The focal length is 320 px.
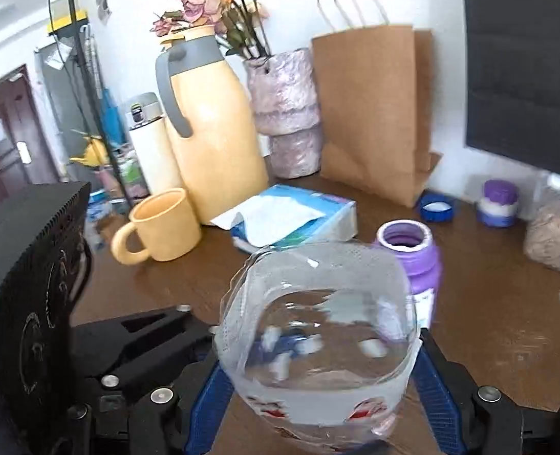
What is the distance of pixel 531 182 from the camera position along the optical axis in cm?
32.7

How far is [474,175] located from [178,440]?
1.572 ft

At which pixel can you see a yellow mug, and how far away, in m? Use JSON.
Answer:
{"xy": [160, 227], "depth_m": 0.427}

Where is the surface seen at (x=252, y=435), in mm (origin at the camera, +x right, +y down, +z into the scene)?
(-28, 165, 213)

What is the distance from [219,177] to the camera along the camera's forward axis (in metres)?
0.464

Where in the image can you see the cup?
(320, 338)

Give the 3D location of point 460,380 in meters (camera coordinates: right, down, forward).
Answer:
(0.052, 0.045, 0.073)

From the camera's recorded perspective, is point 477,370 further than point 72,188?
Yes

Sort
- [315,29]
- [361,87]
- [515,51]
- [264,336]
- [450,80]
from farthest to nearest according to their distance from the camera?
[315,29], [361,87], [450,80], [515,51], [264,336]

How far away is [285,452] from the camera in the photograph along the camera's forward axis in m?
0.194

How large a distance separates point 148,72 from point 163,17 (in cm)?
86.6

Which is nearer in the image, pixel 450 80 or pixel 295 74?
pixel 450 80

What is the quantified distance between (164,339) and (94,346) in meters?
0.039

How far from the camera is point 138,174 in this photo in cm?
170.2

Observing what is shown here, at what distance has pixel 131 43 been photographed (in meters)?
1.337

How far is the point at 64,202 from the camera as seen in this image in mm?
80

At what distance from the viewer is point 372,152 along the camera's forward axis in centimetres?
44.8

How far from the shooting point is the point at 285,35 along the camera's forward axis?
0.536m

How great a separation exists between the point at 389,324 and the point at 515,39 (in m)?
0.284
